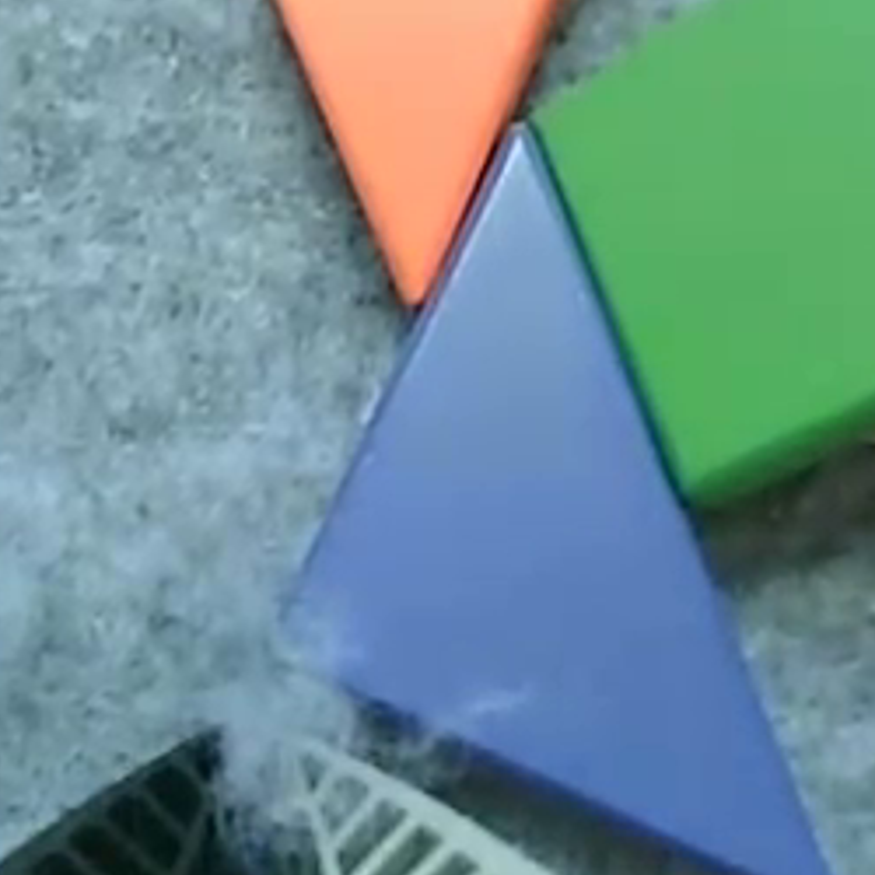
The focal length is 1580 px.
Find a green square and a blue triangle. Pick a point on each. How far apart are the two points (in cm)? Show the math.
Green square: at (841, 197), depth: about 11.5 cm
Blue triangle: at (505, 589), depth: about 12.0 cm
Gap across the image: about 3.7 cm
Depth gap = 12.0 - 11.5 = 0.5 cm
Straight-line distance = sqrt(gap across the image^2 + depth gap^2) = sqrt(3.7^2 + 0.5^2) = 3.7 cm
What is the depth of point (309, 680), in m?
0.126
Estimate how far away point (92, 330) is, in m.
0.135
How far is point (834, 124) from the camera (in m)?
0.115
